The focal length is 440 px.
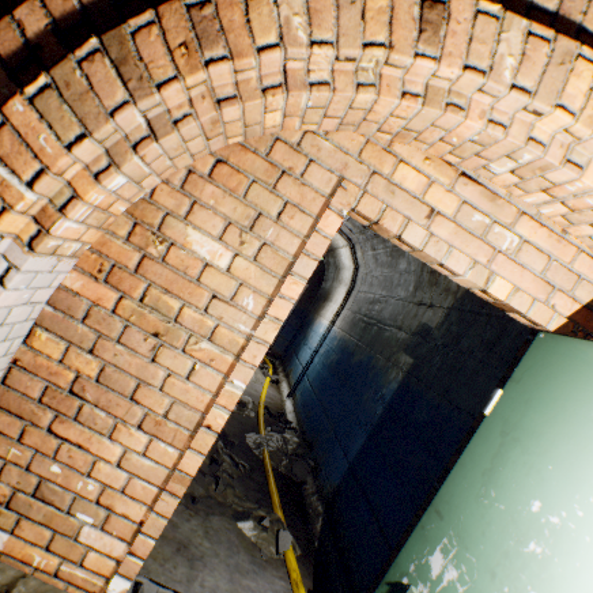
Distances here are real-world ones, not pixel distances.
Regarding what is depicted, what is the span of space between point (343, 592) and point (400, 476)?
0.86 m

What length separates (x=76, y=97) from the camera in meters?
1.29

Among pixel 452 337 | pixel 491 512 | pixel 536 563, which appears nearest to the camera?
pixel 536 563

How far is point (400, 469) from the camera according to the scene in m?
3.08

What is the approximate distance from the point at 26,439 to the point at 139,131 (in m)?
1.37

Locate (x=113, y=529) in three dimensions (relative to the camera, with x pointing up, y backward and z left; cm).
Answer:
(-104, -185, 82)

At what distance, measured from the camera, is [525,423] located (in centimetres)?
178

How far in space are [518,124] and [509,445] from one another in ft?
4.03

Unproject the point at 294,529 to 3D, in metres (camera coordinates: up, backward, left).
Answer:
(-1.96, -3.51, 0.02)

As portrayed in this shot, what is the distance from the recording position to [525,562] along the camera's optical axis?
1.41 meters

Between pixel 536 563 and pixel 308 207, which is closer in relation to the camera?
pixel 536 563

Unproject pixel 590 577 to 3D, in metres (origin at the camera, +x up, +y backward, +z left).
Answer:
(-0.80, -1.21, -0.84)

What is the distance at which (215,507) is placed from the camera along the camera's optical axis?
10.4 feet

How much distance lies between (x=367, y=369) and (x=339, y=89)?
3729 millimetres

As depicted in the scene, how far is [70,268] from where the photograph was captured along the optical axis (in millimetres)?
1715

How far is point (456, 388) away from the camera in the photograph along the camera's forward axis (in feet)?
9.92

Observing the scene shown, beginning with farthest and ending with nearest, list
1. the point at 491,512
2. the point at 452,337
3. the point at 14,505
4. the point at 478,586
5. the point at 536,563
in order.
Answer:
the point at 452,337 > the point at 14,505 > the point at 491,512 > the point at 478,586 > the point at 536,563

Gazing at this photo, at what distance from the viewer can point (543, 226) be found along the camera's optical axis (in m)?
1.97

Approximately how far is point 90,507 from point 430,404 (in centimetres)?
235

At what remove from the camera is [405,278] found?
5099mm

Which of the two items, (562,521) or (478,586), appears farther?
(478,586)

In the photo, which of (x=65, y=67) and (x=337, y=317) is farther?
(x=337, y=317)

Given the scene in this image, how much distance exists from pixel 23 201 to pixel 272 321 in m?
0.98
